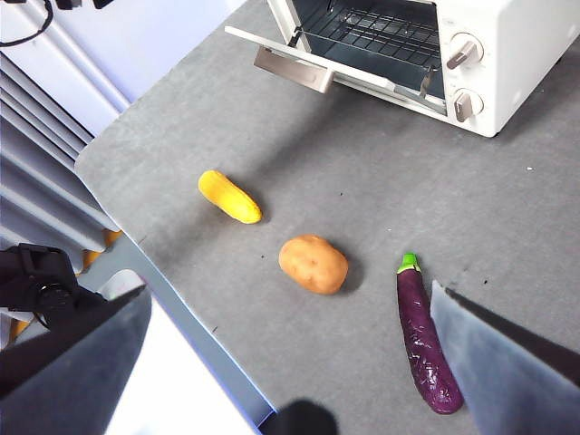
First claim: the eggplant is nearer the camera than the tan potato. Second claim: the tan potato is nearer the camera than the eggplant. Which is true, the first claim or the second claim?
The first claim.
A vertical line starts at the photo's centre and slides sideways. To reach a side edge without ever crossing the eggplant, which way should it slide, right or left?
Left.
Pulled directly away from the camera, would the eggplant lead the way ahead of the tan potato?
No.
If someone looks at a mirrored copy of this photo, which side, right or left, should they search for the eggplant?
Left.
